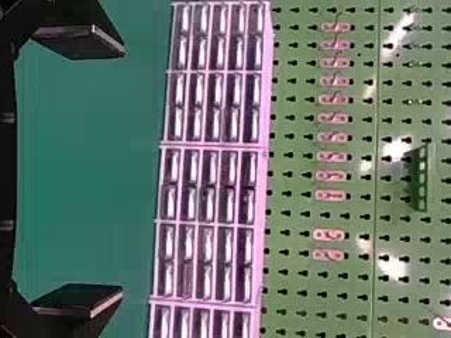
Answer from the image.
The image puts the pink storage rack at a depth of 0.64 m.
